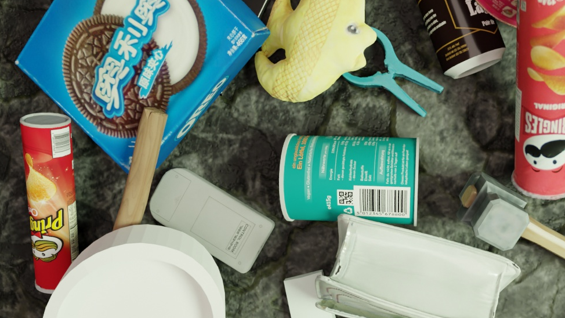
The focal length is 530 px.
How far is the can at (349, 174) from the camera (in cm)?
59.6
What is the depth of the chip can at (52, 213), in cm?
63.3
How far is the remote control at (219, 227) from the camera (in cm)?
66.0
